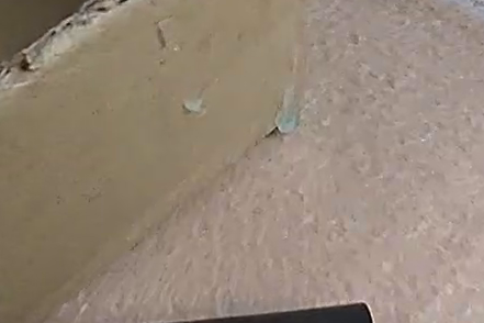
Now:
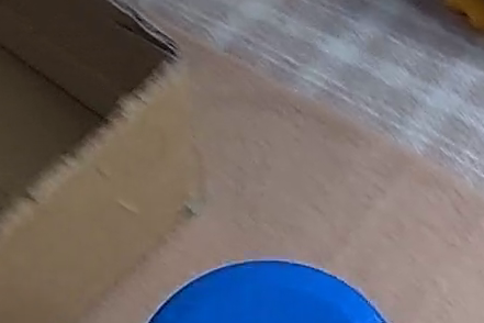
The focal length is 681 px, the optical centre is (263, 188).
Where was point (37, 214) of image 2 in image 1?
[30, 96]
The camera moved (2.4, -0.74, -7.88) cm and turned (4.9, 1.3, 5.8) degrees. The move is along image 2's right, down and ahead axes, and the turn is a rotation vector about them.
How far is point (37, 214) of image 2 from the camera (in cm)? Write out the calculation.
Same point in image 1: (30, 96)
Lens distortion: too large to triangulate
Depth ≈ 16.1 cm
